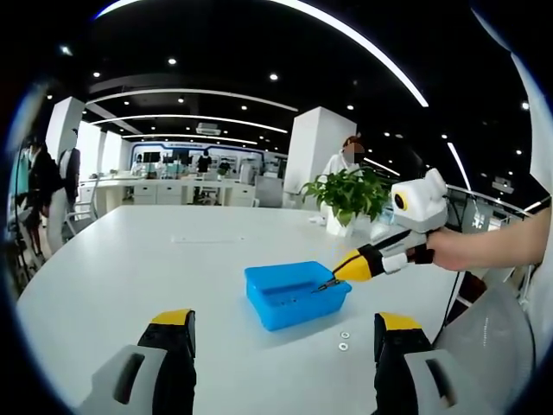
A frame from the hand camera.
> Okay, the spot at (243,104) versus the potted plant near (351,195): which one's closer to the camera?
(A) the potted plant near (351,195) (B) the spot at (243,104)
(A) the potted plant near (351,195)
